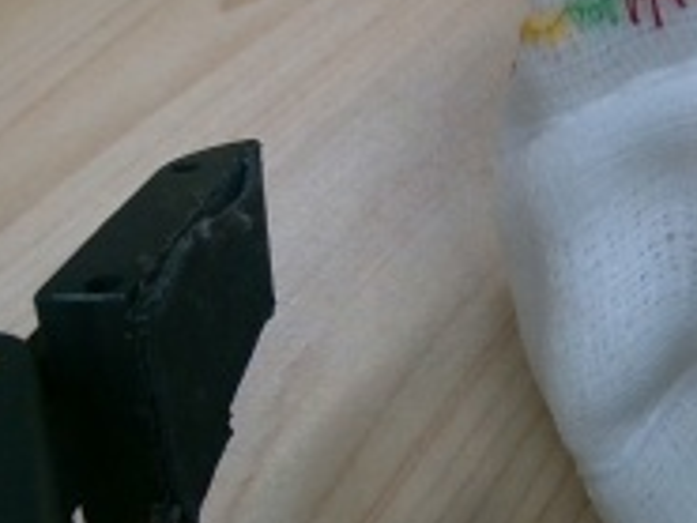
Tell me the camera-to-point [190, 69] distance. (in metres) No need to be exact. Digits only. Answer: 0.16
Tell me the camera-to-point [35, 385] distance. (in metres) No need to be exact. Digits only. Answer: 0.07
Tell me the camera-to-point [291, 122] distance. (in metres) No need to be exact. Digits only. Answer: 0.15
